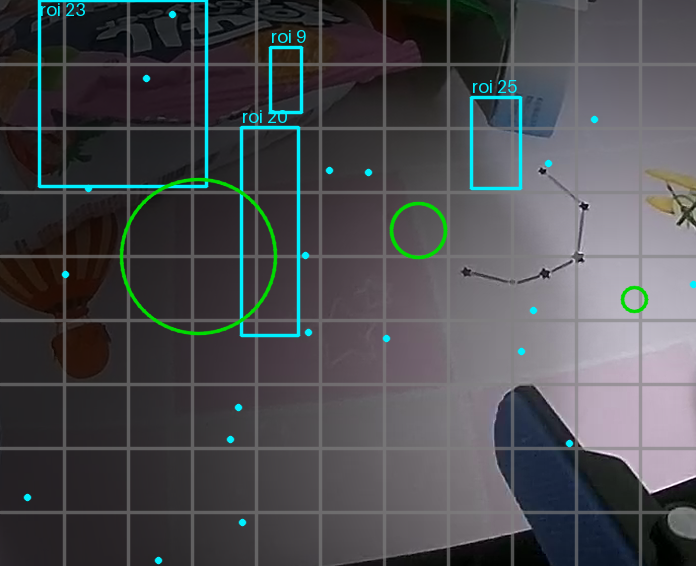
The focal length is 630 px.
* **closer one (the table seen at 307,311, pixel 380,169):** The table seen at 307,311
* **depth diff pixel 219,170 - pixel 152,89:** 10 cm
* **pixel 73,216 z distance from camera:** 20 cm
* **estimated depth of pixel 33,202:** 18 cm
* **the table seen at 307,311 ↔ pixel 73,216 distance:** 9 cm
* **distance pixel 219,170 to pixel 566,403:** 16 cm
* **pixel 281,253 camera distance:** 23 cm
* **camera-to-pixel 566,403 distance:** 19 cm
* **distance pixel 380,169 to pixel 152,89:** 12 cm
